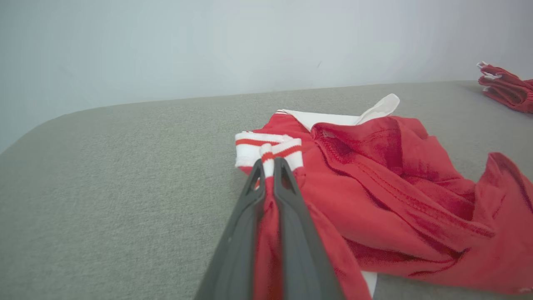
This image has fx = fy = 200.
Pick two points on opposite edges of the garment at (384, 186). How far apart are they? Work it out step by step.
Real size ≈ 13.0 cm
Edge pixels: (384, 116), (384, 272)
Size in the image = 272 − 116 = 156 px
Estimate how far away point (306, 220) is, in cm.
7.0
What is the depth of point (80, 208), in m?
0.18
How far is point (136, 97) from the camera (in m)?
0.48
